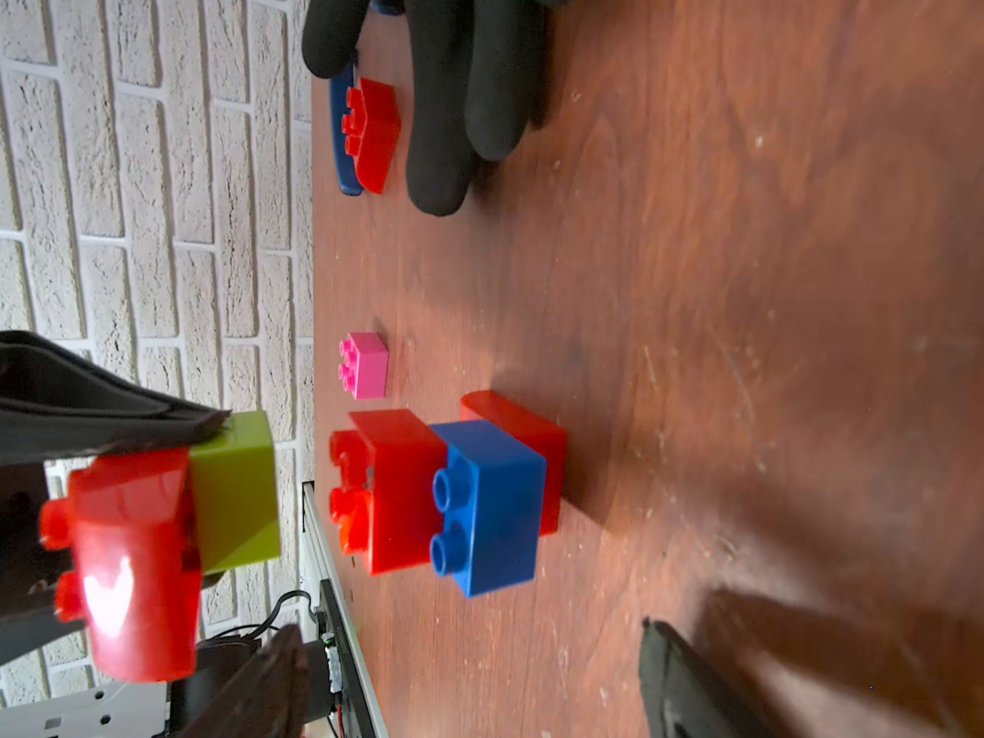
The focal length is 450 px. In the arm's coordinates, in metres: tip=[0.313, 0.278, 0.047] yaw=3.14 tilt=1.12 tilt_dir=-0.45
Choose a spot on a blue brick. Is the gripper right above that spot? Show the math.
Blue brick: pixel (488, 507)
Where the gripper would land: (613, 606)
Error right in the image ≈ -0.008 m
Error up in the image ≈ 0.025 m
Image right, in the arm's axes = (cos(yaw), sin(yaw)) = (cos(3.14), sin(3.14)) = (-1.000, 0.002)
Image up, in the arm's axes = (-sin(yaw), cos(yaw)) = (-0.002, -1.000)
Move = error right × image right + error up × image up = -0.008 × (-1.000, 0.002) + 0.025 × (-0.002, -1.000) = (0.008, -0.025) m
Target = tip + move = (0.313, 0.278) + (0.008, -0.025) = (0.321, 0.253) m
Length of the move = √(0.008² + (-0.025)²) = 0.026 m
Lined up (within 0.02 m)? 0.026 ≥ 0.02, so no
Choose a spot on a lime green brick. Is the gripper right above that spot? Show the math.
Lime green brick: pixel (237, 486)
Where the gripper would land: (613, 606)
Error right in the image ≈ -0.051 m
Error up in the image ≈ 0.026 m
Image right, in the arm's axes = (cos(yaw), sin(yaw)) = (cos(3.14), sin(3.14)) = (-1.000, 0.002)
Image up, in the arm's axes = (-sin(yaw), cos(yaw)) = (-0.002, -1.000)
Move = error right × image right + error up × image up = -0.051 × (-1.000, 0.002) + 0.026 × (-0.002, -1.000) = (0.051, -0.026) m
Target = tip + move = (0.313, 0.278) + (0.051, -0.026) = (0.364, 0.252) m
Length of the move = √(0.051² + (-0.026)²) = 0.057 m
Lined up (within 0.02 m)? 0.057 ≥ 0.02, so no
